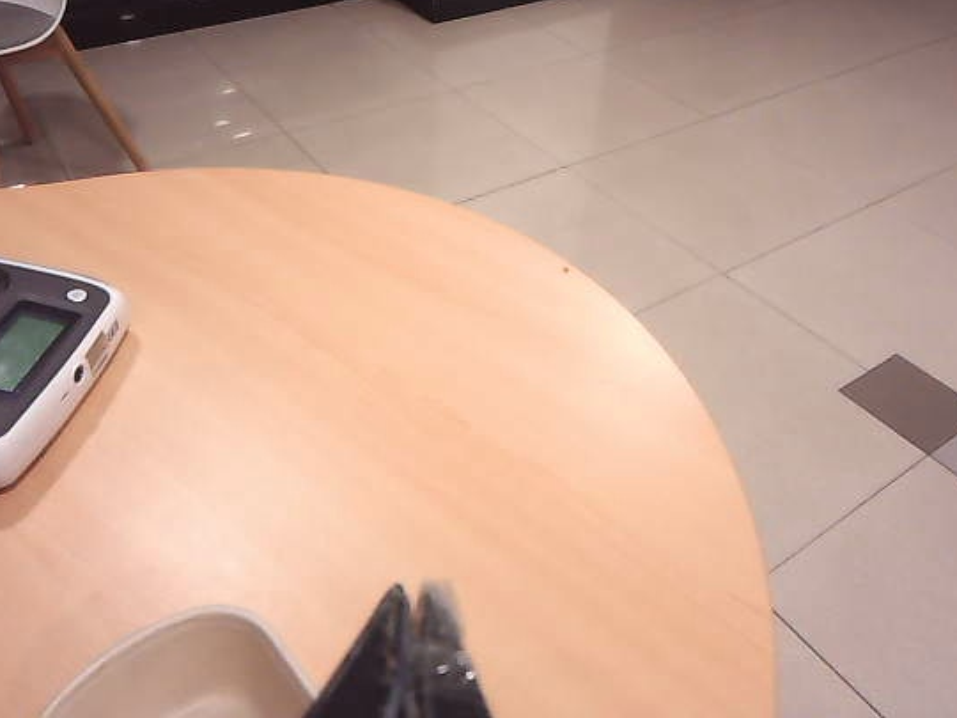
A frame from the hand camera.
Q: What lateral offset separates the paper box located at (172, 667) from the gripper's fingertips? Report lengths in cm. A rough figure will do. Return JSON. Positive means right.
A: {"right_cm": -15}
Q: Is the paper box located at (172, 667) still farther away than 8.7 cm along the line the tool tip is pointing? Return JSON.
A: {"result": true}
